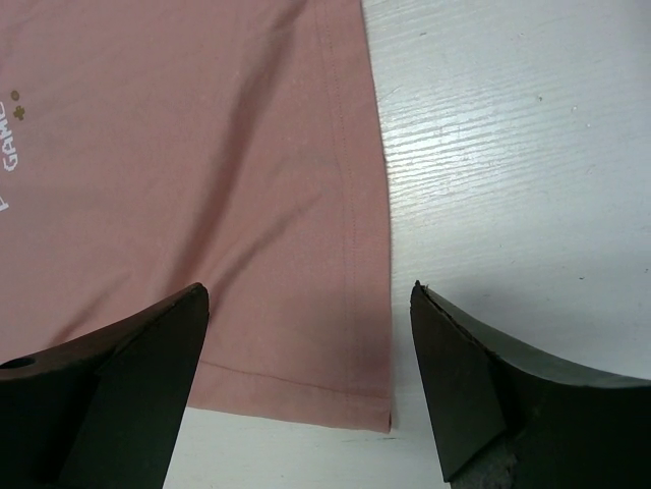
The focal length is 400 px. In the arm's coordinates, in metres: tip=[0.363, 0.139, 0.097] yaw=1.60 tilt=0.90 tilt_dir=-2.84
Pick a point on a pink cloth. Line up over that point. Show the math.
Pink cloth: at (190, 142)
Spot straight below the gripper: (361, 275)
Offset right in the image ≈ -0.111 m
Offset up in the image ≈ 0.082 m
Image right, in the arm's axes = (cos(yaw), sin(yaw)) = (cos(1.60), sin(1.60)) = (-0.029, 1.000)
Image up, in the arm's axes = (-sin(yaw), cos(yaw)) = (-1.000, -0.029)
Move = offset right × image right + offset up × image up = -0.111 × (-0.029, 1.000) + 0.082 × (-1.000, -0.029) = (-0.079, -0.113) m
Goal = tip + move = (0.363, 0.139) + (-0.079, -0.113) = (0.284, 0.026) m
Length of the move = √((-0.079)² + (-0.113)²) = 0.138 m
Lined up before moving (within 0.02 m)? 0.138 ≥ 0.02, so no
